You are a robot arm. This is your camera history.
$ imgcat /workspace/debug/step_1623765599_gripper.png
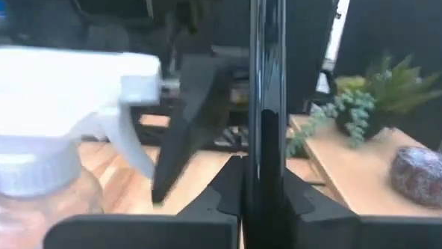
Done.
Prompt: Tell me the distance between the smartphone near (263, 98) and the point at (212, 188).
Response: 3.0 centimetres.

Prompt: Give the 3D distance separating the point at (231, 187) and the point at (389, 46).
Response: 139.8 centimetres.

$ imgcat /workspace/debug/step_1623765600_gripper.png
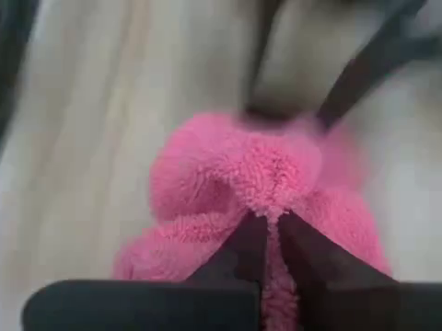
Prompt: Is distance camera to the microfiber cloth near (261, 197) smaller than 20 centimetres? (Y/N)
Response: Y.

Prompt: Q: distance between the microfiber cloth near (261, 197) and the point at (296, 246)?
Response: 2.7 centimetres.

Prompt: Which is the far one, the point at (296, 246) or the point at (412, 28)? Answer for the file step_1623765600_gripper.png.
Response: The point at (412, 28).

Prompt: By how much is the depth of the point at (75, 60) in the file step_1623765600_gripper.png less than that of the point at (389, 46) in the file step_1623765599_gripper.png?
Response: 91.9 centimetres.

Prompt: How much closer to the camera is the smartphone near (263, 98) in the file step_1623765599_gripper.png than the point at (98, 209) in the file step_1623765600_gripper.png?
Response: 11.9 centimetres.

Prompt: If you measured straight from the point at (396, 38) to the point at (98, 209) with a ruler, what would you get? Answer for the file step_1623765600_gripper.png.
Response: 21.3 centimetres.

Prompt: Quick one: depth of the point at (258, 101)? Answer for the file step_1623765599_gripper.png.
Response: 6.7 centimetres.

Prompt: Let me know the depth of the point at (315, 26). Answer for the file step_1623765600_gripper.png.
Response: 26.2 centimetres.

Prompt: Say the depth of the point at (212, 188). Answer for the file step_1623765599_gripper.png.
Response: 7.1 centimetres.

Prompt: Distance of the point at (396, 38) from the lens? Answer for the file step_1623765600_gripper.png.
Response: 17.8 centimetres.

